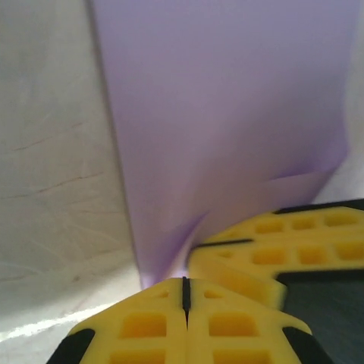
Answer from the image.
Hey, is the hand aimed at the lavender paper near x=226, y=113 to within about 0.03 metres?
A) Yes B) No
B)

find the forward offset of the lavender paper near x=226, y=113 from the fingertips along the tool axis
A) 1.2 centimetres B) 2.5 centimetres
B)

